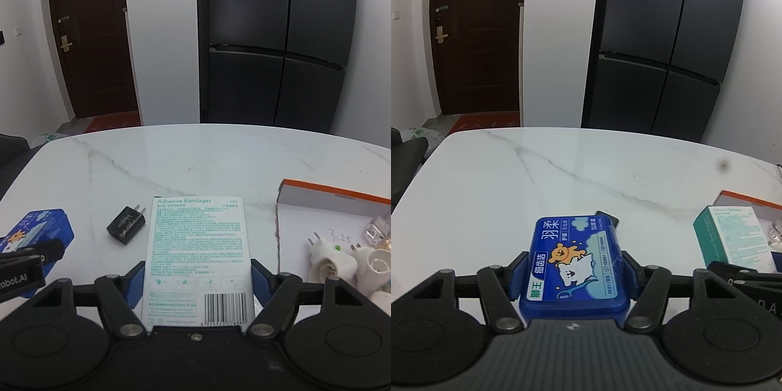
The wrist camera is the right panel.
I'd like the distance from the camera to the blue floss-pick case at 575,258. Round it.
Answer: 5 in.
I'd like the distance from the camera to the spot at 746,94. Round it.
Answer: 39 in.
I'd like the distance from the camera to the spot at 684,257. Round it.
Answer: 12 in.
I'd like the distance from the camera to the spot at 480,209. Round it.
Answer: 12 in.
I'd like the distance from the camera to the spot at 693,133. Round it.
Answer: 55 in.
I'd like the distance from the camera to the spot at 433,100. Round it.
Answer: 67 in.
